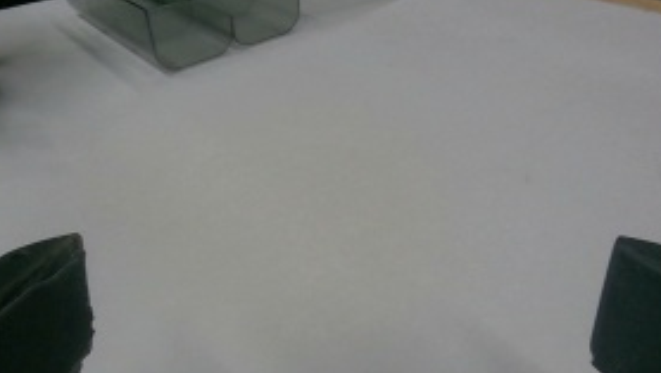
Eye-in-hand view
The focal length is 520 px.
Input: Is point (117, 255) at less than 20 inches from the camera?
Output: yes
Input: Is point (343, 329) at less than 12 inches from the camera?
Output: yes
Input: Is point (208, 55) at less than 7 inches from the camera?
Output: no
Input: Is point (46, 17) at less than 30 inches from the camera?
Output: yes
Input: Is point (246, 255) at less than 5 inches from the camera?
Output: no
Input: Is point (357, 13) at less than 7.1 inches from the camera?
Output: no
